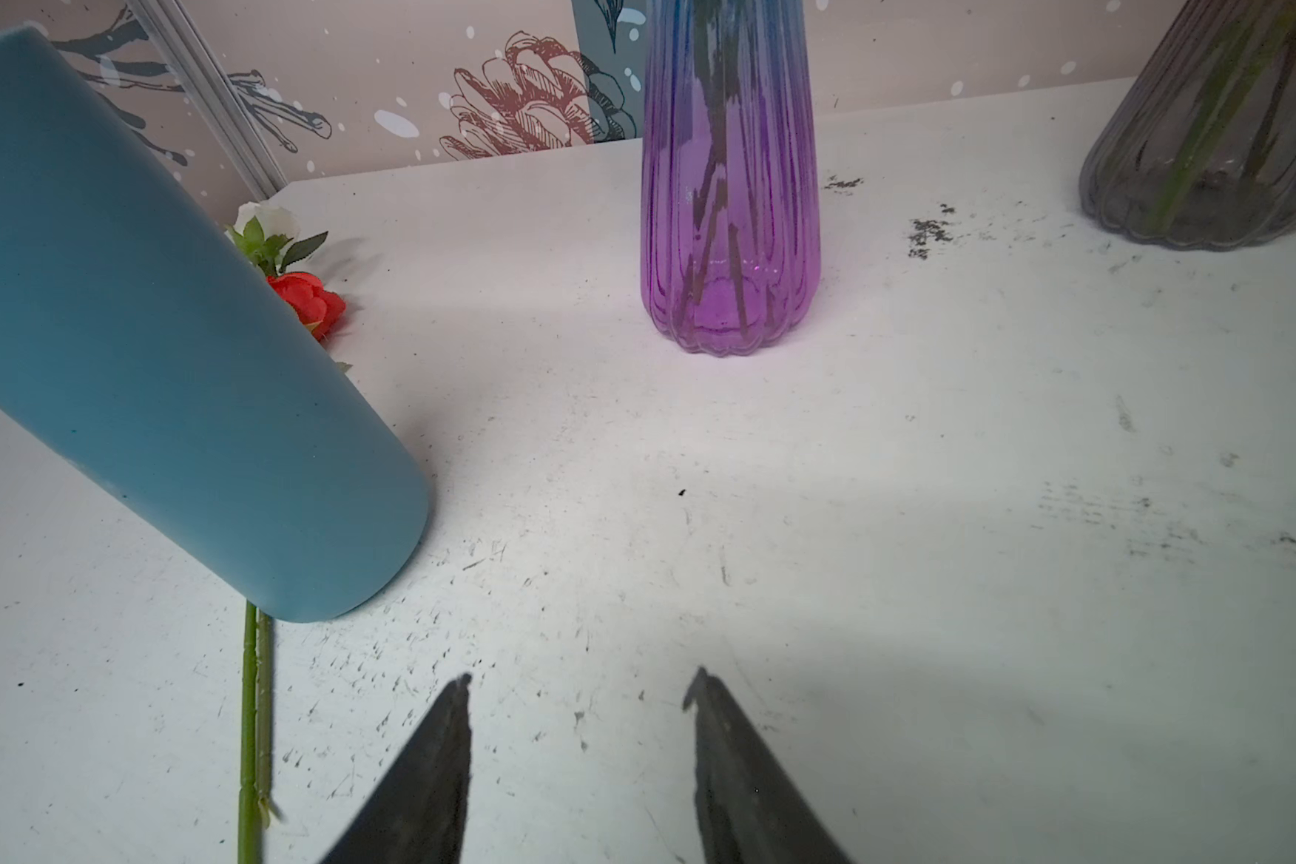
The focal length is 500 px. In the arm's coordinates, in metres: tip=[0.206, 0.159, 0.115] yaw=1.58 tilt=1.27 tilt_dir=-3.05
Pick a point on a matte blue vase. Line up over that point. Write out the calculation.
Matte blue vase: pixel (131, 327)
Spot straight below the gripper: (657, 810)
Offset right in the image ≈ -0.127 m
Offset up in the image ≈ 0.093 m
Image right, in the arm's axes = (cos(yaw), sin(yaw)) = (cos(1.58), sin(1.58)) = (-0.009, 1.000)
Image up, in the arm's axes = (-sin(yaw), cos(yaw)) = (-1.000, -0.009)
Move = offset right × image right + offset up × image up = -0.127 × (-0.009, 1.000) + 0.093 × (-1.000, -0.009) = (-0.092, -0.128) m
Target = tip + move = (0.206, 0.159) + (-0.092, -0.128) = (0.114, 0.031) m
Distance to move = √((-0.092)² + (-0.128)²) = 0.158 m
Lined up before moving (within 0.02 m)? 0.158 ≥ 0.02, so no
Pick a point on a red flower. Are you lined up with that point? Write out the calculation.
Red flower: pixel (311, 304)
Spot straight below the gripper: (657, 810)
Offset right in the image ≈ -0.237 m
Offset up in the image ≈ 0.311 m
Image right, in the arm's axes = (cos(yaw), sin(yaw)) = (cos(1.58), sin(1.58)) = (-0.009, 1.000)
Image up, in the arm's axes = (-sin(yaw), cos(yaw)) = (-1.000, -0.009)
Move = offset right × image right + offset up × image up = -0.237 × (-0.009, 1.000) + 0.311 × (-1.000, -0.009) = (-0.309, -0.240) m
Target = tip + move = (0.206, 0.159) + (-0.309, -0.240) = (-0.103, -0.081) m
Distance to move = √((-0.309)² + (-0.240)²) = 0.391 m
Lined up (within 0.02 m)? 0.391 ≥ 0.02, so no
